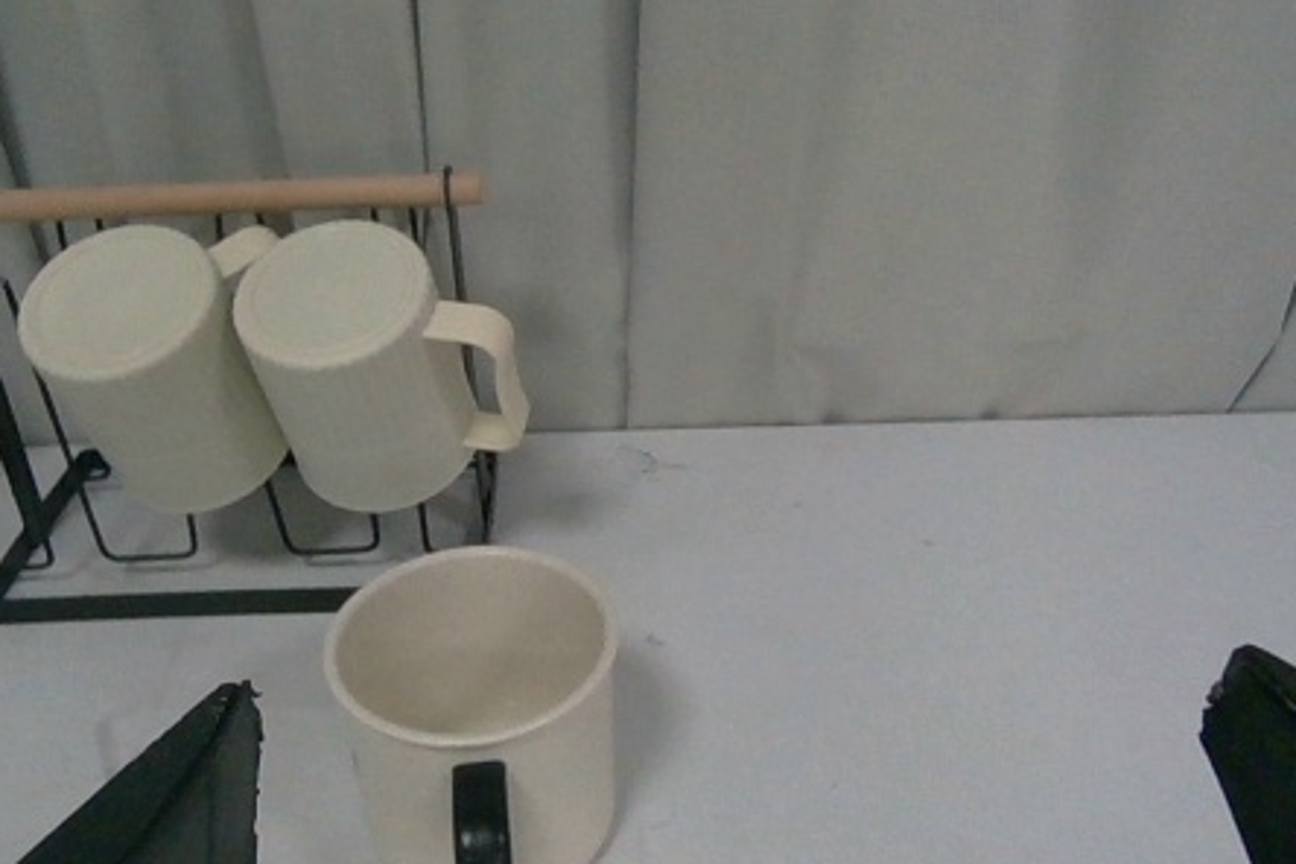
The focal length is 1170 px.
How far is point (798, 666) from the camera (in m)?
0.489
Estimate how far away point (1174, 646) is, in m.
0.492
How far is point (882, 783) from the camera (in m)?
0.432
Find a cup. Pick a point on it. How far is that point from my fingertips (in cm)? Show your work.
Where the fingertips would meet: pixel (685, 689), depth ≈ 10.0 cm
Cup: pixel (471, 655), depth ≈ 44.3 cm
Ahead = object depth - fingertip depth = 44.3 - 10.0 = 34.3 cm
Right of the fingertips ≈ -5.4 cm
Down from the fingertips ≈ 6.4 cm
Total distance = √(ahead² + right² + down²) = √(34.3² + (-5.4)² + 6.4²) = 35.3 cm
